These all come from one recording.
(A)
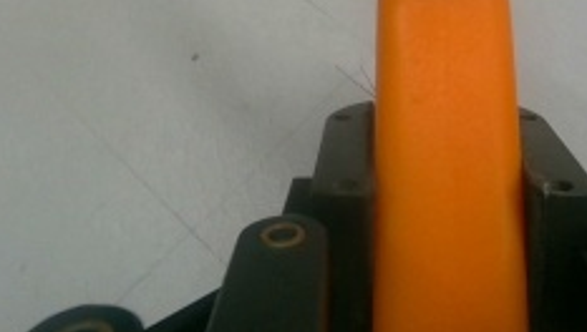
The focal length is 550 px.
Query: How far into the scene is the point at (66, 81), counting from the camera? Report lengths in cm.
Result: about 22.1 cm
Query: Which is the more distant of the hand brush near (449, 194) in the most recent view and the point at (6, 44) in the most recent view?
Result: the point at (6, 44) in the most recent view
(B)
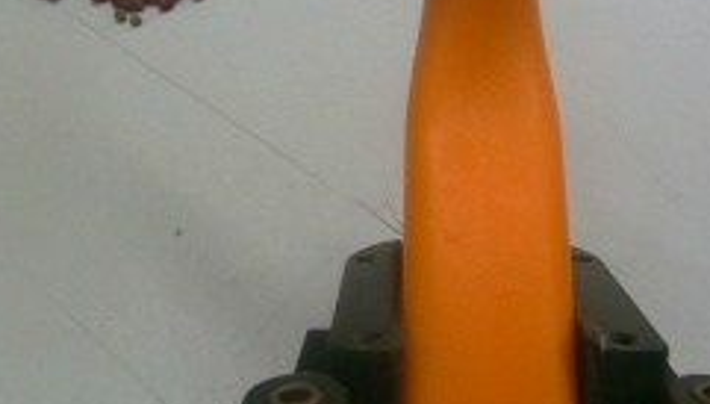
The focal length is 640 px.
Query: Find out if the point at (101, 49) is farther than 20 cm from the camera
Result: yes
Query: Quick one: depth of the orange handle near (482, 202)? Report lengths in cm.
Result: about 8.9 cm
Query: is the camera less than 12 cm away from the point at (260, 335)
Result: no
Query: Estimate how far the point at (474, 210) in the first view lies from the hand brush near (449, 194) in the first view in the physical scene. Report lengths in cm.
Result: about 0.4 cm
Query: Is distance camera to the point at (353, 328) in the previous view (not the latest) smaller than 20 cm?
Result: yes
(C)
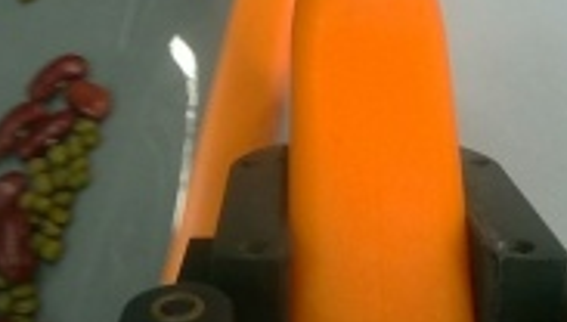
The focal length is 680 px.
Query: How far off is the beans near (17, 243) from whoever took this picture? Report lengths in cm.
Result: about 15.1 cm
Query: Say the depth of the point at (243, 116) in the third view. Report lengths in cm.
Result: about 15.6 cm
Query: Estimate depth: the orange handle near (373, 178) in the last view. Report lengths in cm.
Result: about 8.7 cm
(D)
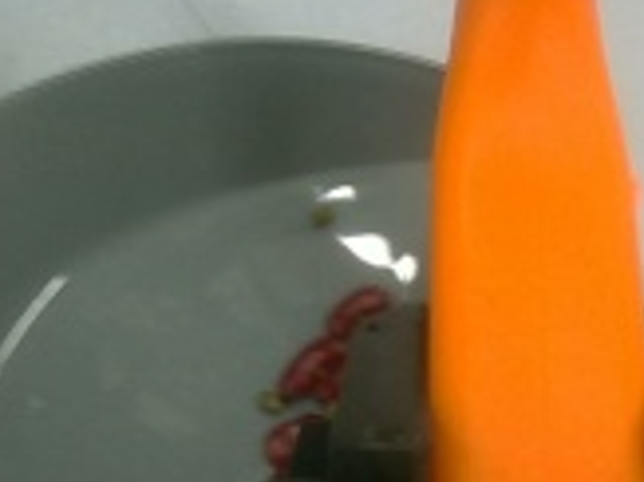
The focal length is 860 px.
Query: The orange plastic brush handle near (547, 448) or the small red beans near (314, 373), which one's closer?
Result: the orange plastic brush handle
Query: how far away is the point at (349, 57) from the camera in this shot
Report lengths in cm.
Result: about 19.6 cm
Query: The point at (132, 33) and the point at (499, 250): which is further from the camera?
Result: the point at (132, 33)
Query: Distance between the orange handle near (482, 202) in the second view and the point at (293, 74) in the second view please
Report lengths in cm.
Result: about 19.4 cm
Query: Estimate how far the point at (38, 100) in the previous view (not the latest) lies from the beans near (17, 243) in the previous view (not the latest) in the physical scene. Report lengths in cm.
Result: about 3.6 cm
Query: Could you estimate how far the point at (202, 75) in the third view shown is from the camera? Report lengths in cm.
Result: about 16.8 cm
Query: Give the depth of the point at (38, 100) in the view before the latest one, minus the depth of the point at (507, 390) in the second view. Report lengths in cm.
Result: 8.9 cm
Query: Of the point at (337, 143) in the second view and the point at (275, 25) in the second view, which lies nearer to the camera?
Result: the point at (337, 143) in the second view
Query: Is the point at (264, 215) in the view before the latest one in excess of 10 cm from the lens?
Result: no
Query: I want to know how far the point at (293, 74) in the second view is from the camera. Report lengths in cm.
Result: about 27.1 cm
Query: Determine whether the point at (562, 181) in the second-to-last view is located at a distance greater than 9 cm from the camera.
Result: yes
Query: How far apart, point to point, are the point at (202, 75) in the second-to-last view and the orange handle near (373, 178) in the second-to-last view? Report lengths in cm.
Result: about 9.1 cm
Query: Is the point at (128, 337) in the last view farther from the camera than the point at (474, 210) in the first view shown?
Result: yes
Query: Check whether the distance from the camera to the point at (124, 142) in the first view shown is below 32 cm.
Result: yes
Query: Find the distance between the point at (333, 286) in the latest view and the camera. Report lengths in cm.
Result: about 19.9 cm
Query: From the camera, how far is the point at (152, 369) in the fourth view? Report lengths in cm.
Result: about 19.9 cm
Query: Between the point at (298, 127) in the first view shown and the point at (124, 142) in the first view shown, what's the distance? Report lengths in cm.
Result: about 6.3 cm
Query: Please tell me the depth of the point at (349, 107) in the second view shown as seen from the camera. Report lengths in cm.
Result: about 25.8 cm
